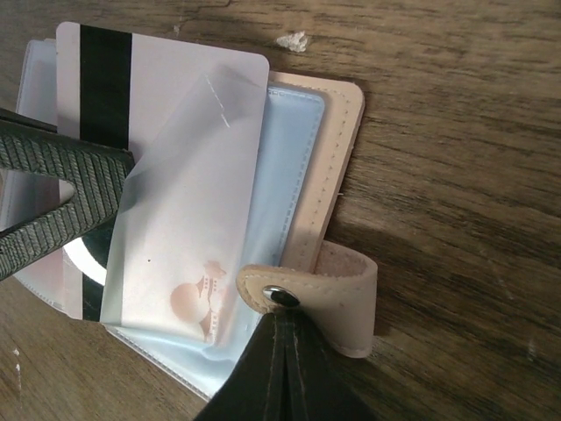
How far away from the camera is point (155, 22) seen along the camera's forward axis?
123 millimetres

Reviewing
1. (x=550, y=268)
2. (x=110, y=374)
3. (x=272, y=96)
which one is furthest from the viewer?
(x=110, y=374)

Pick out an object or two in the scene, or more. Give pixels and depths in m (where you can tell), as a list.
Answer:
- card holder (337, 149): 0.088 m
- clear sleeve (193, 201)
- white striped card (166, 79): 0.090 m

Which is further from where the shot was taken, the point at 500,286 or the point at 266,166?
the point at 266,166

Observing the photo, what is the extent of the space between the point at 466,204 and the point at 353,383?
0.177ft

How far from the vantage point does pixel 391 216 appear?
0.275 ft

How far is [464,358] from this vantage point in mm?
77

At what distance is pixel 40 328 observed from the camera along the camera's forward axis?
175 mm

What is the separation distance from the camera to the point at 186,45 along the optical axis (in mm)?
88

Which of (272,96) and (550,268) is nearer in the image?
(550,268)

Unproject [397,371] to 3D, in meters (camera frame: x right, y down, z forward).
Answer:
(0.030, 0.040, 0.084)

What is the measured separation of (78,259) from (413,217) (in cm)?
9.7

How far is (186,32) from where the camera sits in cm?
11.6

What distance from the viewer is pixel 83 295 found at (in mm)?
109

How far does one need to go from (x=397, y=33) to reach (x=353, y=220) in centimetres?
4.6

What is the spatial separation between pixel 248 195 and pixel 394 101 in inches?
1.78

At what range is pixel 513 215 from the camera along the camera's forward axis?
71mm

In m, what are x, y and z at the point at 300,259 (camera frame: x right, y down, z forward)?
(0.006, 0.013, 0.093)
